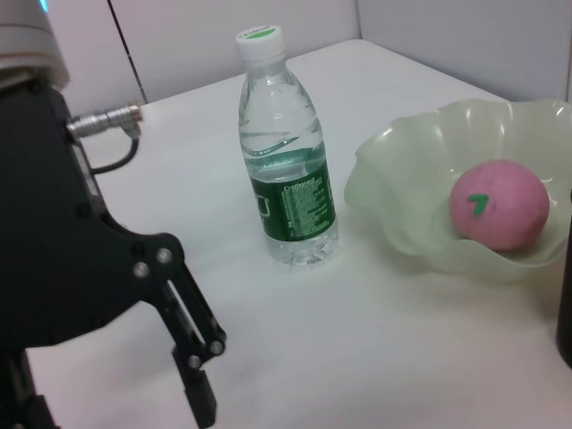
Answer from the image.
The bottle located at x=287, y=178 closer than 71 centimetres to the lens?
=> yes
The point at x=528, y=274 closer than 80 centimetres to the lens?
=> yes
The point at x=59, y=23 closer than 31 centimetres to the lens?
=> no
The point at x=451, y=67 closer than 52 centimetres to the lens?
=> no
